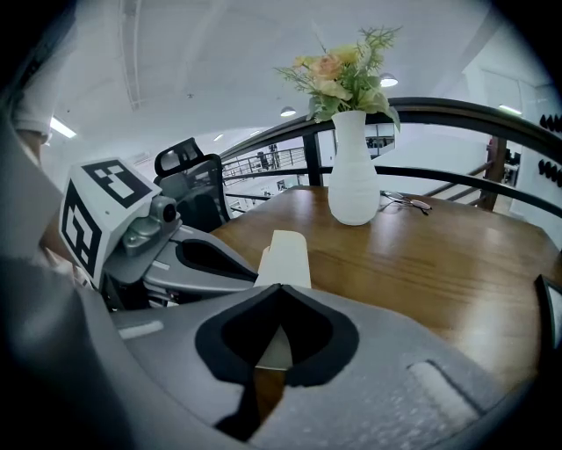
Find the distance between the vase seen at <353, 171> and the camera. 19.8 cm
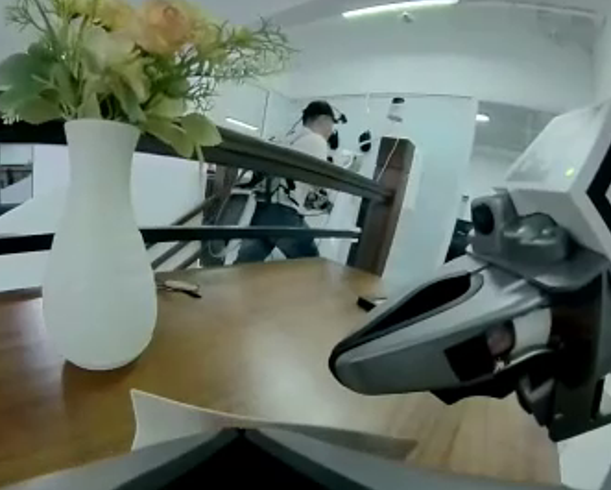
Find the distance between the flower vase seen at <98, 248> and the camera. 16.7 cm
